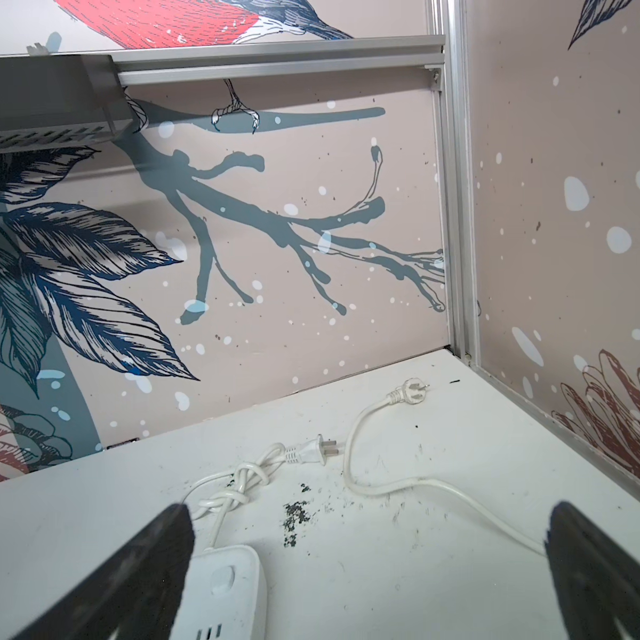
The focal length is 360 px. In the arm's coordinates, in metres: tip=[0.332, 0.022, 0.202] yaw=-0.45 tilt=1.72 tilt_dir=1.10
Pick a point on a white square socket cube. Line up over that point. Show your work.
White square socket cube: at (225, 582)
Where the gripper would land: below the image
Gap right in the image ≈ -0.123 m
Gap up in the image ≈ 0.115 m
Image right, in the arm's axes = (cos(yaw), sin(yaw)) = (cos(-0.45), sin(-0.45)) = (0.900, -0.435)
Image up, in the arm's axes = (-sin(yaw), cos(yaw)) = (0.435, 0.900)
Move = gap right × image right + gap up × image up = -0.123 × (0.900, -0.435) + 0.115 × (0.435, 0.900) = (-0.061, 0.157) m
Target = tip + move = (0.332, 0.022) + (-0.061, 0.157) = (0.271, 0.179) m
Length of the move = √((-0.061)² + 0.157²) = 0.168 m
Lined up to begin with (within 0.02 m)? 0.168 ≥ 0.02, so no
